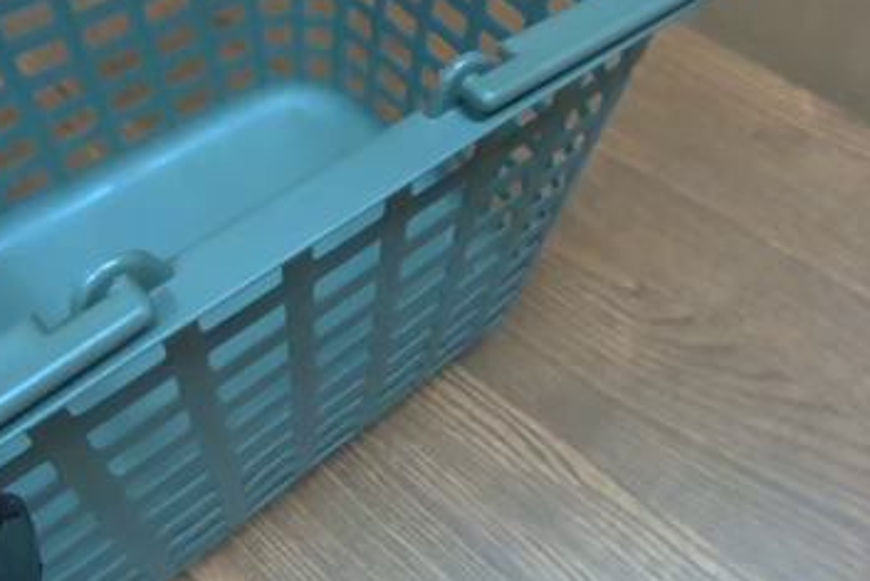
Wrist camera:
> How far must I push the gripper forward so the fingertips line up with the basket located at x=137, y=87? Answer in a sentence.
The remaining forward travel before the fingers are even with the basket located at x=137, y=87 is 0.387 meters.
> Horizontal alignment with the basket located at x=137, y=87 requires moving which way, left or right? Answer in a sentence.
To reach the basket located at x=137, y=87, the hand has to go left.
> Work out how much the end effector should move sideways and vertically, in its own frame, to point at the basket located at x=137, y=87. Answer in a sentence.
The in-plane displacement from the gripper axis to the basket located at x=137, y=87 amounts to 0.177 meters left and 0.043 meters down.
